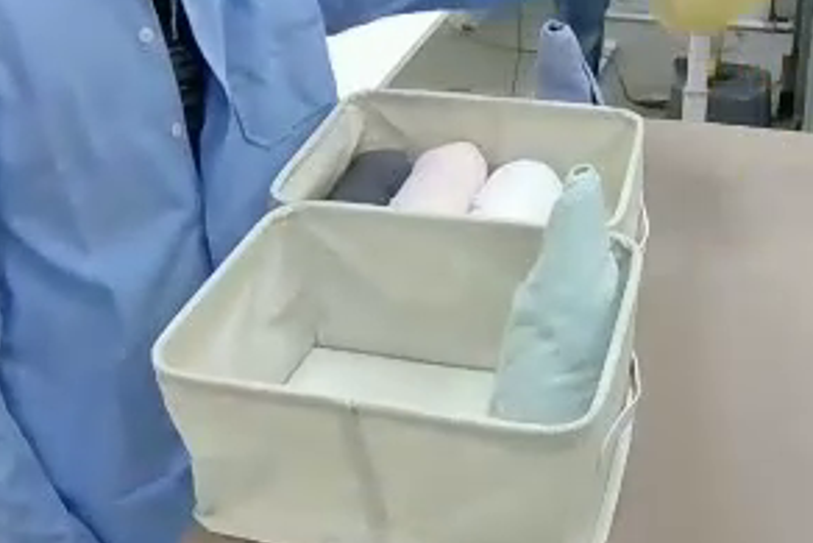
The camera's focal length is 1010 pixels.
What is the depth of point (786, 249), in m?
0.95
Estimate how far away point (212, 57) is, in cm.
69.6
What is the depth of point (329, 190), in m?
0.88
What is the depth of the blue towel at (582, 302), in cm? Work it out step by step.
Physical span: about 6.3 cm
Endpoints: (522, 287), (616, 311)
Apparent span = sqrt((616 - 522)^2 + (311 - 287)^2) = 97 px
Depth = focal length * physical span / apparent span = 1010 * 6.3 / 97 = 65.6 cm
